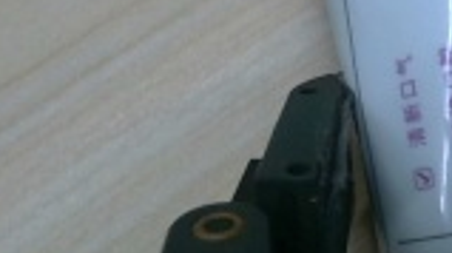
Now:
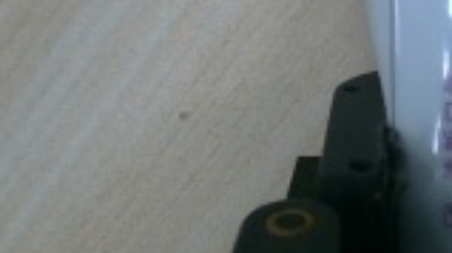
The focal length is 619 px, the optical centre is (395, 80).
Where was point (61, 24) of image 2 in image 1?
[99, 138]
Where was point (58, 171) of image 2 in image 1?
out of view
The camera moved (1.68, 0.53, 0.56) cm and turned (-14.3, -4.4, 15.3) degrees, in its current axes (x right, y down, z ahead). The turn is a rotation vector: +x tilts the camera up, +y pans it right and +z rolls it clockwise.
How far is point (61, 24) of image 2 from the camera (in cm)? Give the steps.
Same point in image 1: (99, 138)
Lens distortion: small
Without the rotation = (99, 138) rotated by (14.3, 4.4, -15.3) degrees = (161, 52)
Parallax in x = 161 - 61 = 100 px
Pixels from centre = 161 - 395 = -234 px
Depth = (focal length * move right - pixels from centre * move ahead) / parallax = (619 * 1.68 - (-234) * 0.56) / 100 = (1039.92 - (-131.04)) / 100 = 1170.96 / 100 = 11.7 cm
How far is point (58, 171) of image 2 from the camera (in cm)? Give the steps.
Same point in image 1: out of view, so can't triangulate
Estimated depth ~ 11.7 cm
